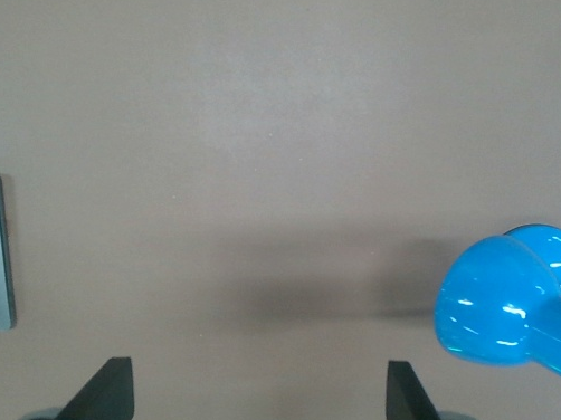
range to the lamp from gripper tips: 24.4 cm
